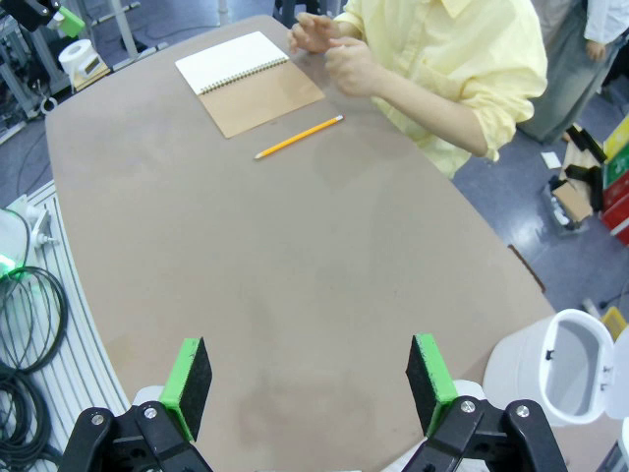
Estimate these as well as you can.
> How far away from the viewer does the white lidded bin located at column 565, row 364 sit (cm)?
approx. 39.8 centimeters
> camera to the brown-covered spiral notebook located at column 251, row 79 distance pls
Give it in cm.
approx. 65.2 centimeters
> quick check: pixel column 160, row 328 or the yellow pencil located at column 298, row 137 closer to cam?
pixel column 160, row 328
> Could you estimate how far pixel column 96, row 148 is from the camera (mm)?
approx. 567 millimeters
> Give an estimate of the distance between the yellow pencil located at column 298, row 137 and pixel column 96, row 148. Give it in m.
approx. 0.380 meters
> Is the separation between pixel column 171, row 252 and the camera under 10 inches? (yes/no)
no
